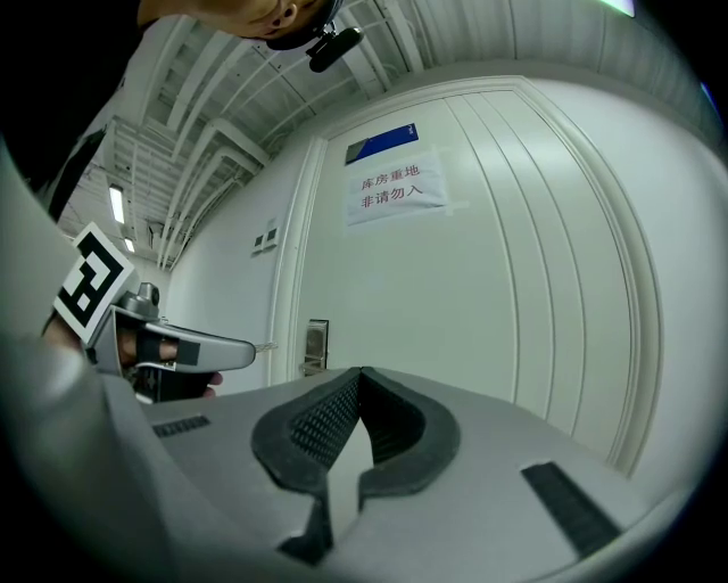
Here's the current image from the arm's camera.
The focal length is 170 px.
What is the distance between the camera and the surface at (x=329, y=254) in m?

0.514 meters

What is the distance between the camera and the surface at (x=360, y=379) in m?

0.097 meters

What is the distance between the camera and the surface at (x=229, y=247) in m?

0.983 meters

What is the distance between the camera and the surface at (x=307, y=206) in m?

0.624 meters

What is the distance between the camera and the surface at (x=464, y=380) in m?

0.283 meters

